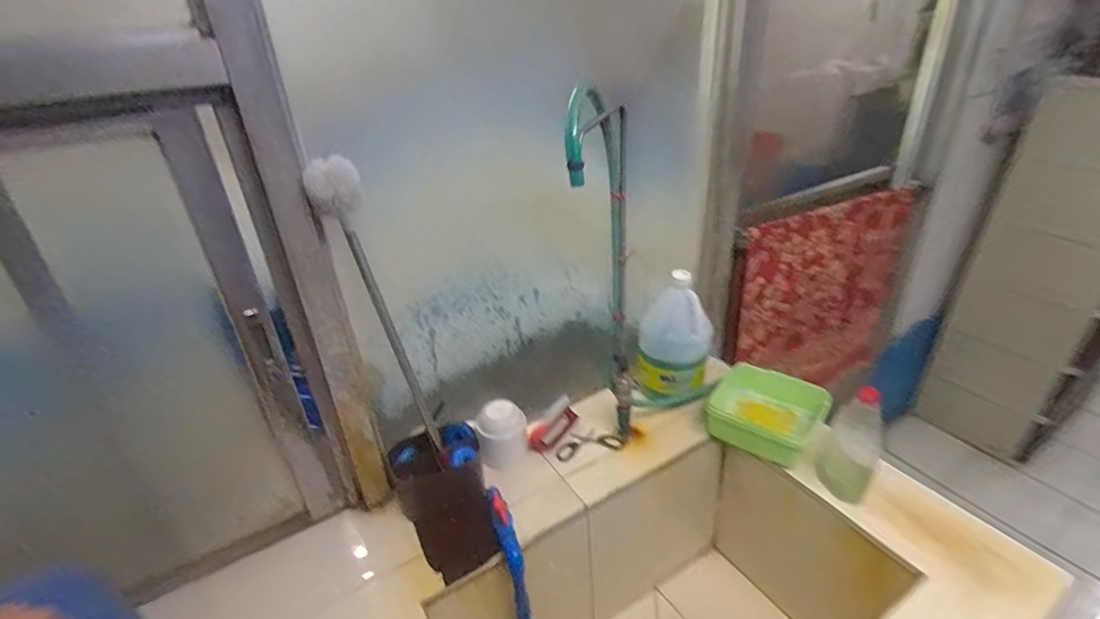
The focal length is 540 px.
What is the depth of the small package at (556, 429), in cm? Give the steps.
Edge pixels: (571, 408), (530, 448)
Real span parallel to the image plane: about 11.9 cm
Span in the image = sqrt((571 - 530)^2 + (448 - 408)^2) = 57 px
Depth = focal length * real span / span in the image = 540 * 11.9 / 57 = 112.7 cm
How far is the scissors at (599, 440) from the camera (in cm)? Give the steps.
Edge pixels: (554, 454), (629, 438)
Real span parallel to the image plane: about 15.7 cm
Span in the image = sqrt((629 - 554)^2 + (454 - 438)^2) = 77 px
Depth = focal length * real span / span in the image = 540 * 15.7 / 77 = 110.1 cm
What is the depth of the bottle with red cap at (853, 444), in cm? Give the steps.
Edge pixels: (877, 390), (833, 495)
Real span parallel to the image plane: about 19.7 cm
Span in the image = sqrt((877 - 833)^2 + (495 - 390)^2) = 114 px
Depth = focal length * real span / span in the image = 540 * 19.7 / 114 = 93.3 cm
